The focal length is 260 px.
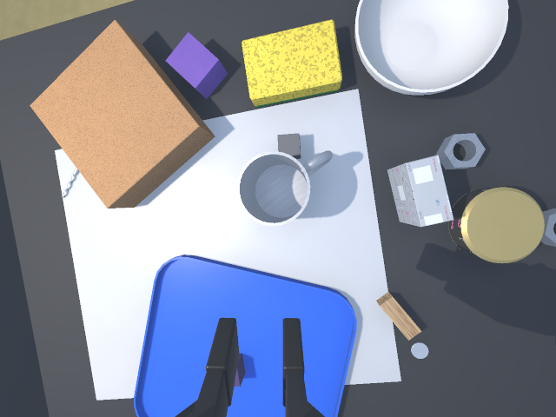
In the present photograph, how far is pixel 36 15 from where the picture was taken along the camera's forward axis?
1.18 meters

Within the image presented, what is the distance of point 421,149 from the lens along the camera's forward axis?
12.71 inches

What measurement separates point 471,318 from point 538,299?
0.260 feet

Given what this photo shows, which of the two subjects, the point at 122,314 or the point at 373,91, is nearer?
the point at 373,91

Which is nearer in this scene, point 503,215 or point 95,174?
point 503,215

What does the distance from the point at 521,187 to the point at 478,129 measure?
0.285 ft

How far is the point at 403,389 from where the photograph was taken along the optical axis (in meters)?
0.34

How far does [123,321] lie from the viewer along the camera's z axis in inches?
15.00

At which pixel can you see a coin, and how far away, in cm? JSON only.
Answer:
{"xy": [420, 350], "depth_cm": 33.0}

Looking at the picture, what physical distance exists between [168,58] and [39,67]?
0.749 ft

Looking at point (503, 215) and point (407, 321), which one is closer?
point (503, 215)

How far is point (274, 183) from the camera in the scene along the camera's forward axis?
34.2 cm

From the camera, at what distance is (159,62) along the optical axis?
1.183 feet

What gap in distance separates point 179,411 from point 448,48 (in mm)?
600

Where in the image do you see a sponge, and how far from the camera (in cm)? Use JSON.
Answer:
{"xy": [293, 64], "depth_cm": 30.7}

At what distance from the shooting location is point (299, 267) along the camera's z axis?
1.136 ft

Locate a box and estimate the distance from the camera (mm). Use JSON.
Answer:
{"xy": [420, 192], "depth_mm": 263}

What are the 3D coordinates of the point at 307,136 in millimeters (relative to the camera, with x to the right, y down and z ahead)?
(39, -94, 339)

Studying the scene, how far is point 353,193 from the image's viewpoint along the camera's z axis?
33.4 cm

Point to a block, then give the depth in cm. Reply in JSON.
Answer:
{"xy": [398, 316], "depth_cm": 31.7}

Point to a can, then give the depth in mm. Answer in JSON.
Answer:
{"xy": [497, 224], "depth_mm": 283}

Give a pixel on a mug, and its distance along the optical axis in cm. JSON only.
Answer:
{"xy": [276, 186], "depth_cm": 34.2}

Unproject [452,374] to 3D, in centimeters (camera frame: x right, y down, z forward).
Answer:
(22.1, 21.2, 32.8)
